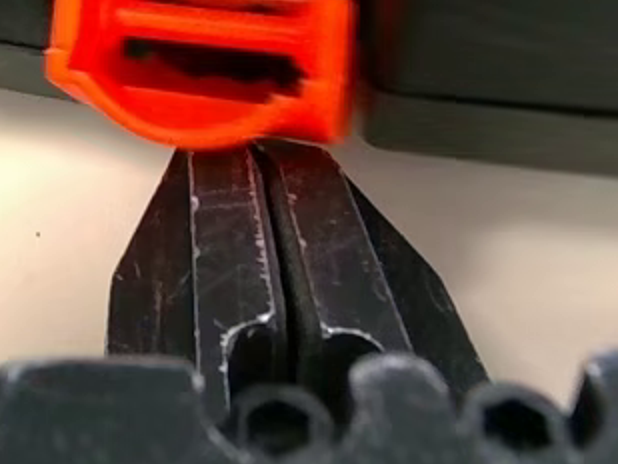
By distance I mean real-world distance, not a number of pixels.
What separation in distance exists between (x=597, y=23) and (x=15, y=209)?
9.1cm

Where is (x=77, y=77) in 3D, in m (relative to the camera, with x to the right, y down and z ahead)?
(-0.021, -0.014, 0.070)

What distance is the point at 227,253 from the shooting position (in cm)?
6.9

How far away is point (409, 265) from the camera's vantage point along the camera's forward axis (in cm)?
7.4

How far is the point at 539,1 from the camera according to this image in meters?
0.070

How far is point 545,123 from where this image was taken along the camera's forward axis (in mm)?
90

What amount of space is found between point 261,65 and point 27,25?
0.025 m

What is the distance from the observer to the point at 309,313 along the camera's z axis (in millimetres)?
66

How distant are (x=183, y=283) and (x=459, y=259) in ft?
0.188

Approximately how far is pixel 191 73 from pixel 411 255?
2.7cm

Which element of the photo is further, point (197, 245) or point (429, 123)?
point (429, 123)

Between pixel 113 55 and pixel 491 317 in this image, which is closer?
pixel 113 55

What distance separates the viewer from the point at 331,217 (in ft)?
0.248

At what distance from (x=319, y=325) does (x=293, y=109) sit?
21 mm

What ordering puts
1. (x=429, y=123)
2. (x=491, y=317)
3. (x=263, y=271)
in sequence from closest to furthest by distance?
(x=263, y=271) → (x=429, y=123) → (x=491, y=317)

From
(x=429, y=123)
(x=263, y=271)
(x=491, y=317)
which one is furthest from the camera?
(x=491, y=317)

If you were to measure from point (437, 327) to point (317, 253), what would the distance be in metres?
0.011

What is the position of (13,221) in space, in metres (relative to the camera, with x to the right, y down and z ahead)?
(-0.048, -0.002, 0.124)

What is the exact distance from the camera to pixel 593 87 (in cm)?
7.9

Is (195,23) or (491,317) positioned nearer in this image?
(195,23)

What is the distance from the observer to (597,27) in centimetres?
7.2

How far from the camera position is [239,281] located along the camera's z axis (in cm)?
6.6

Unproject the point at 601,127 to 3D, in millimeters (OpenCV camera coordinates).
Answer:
(32, -12, 92)
